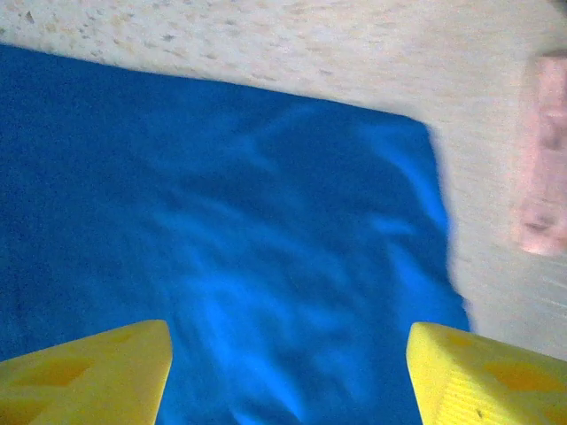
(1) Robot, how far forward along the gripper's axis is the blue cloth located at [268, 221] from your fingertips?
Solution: 12.3 cm.
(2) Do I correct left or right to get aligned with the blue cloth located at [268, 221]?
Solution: Left.
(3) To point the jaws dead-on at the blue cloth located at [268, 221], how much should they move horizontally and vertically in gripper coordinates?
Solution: 1.3 cm to the left, then 3.1 cm down.
